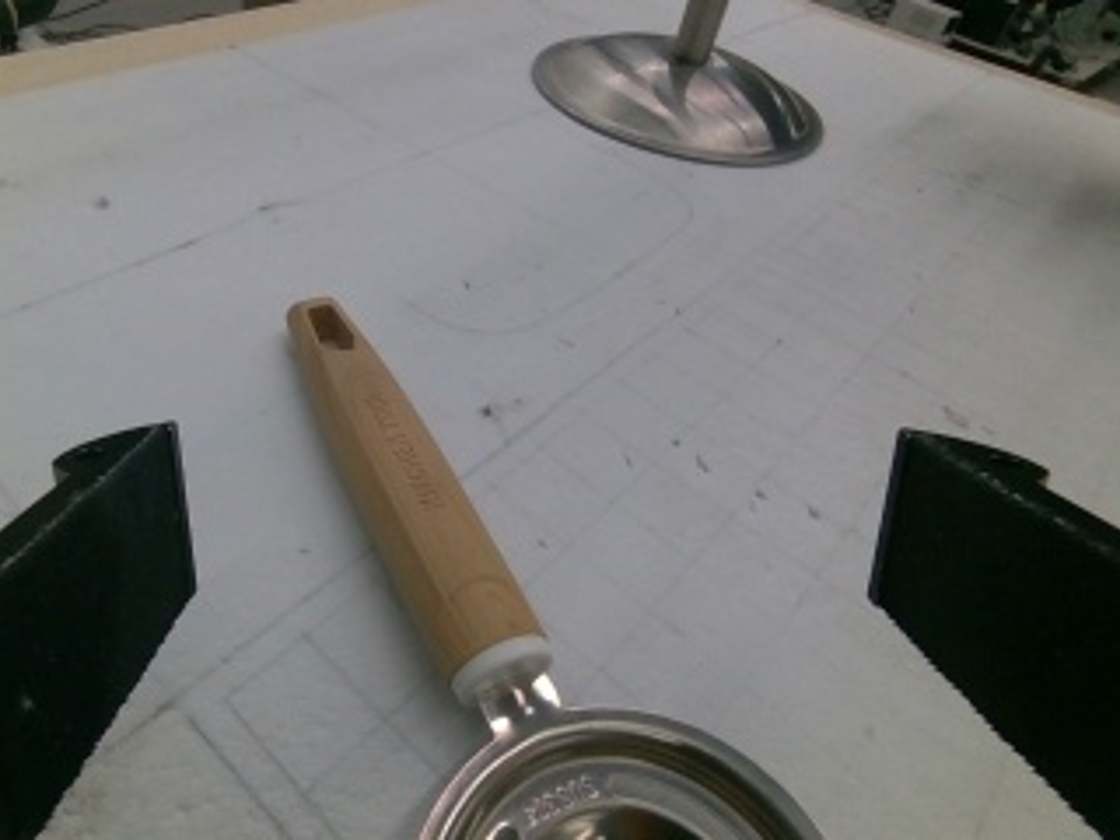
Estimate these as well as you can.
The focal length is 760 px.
(1) If the photo is rotated 180 degrees, on which side of the handle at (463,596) does the metal disc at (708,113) appear, left or right?
Solution: Left
(2) Suppose a toss meant for the metal disc hit the handle instead. Did it go wide to the left or right of the target, as seen by the camera?
Solution: Left
(3) By the rule that equal-sized things look smaller with distance, which of two equal-sized objects at these positions would seem smallest, the metal disc or the handle?
Solution: The metal disc
